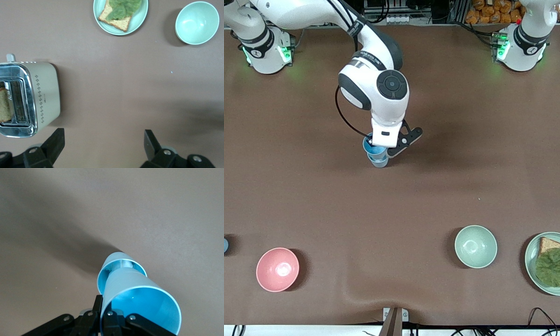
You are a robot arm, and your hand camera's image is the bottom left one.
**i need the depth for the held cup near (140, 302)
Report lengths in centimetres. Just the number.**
19.0

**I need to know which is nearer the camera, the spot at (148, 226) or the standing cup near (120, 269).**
standing cup near (120, 269)

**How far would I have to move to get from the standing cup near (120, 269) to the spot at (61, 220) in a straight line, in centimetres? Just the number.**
14.8

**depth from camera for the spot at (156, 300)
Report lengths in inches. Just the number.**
6.5

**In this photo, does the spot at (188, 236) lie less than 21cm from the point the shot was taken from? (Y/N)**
N.

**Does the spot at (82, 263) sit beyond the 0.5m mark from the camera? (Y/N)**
N.

